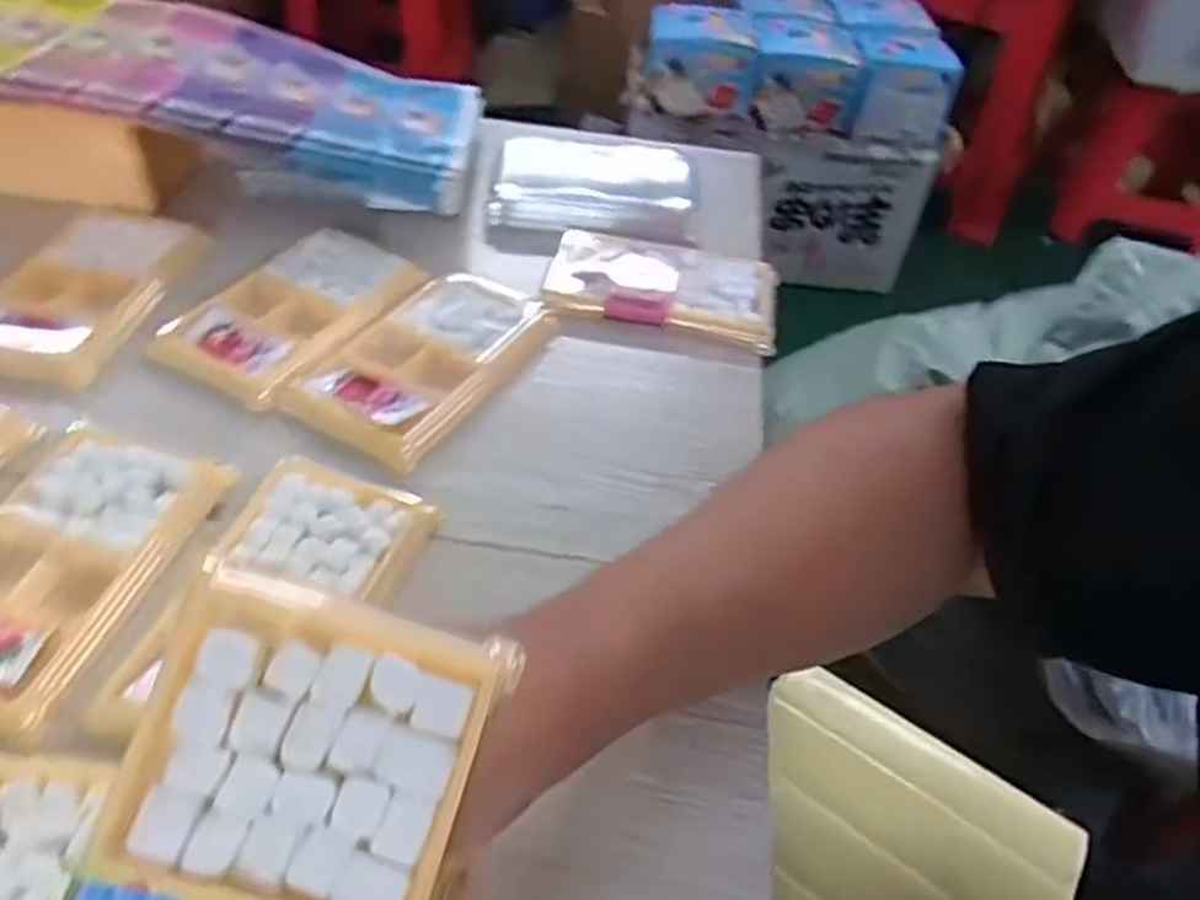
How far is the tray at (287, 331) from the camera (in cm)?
47.8
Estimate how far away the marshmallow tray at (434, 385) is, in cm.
46.2
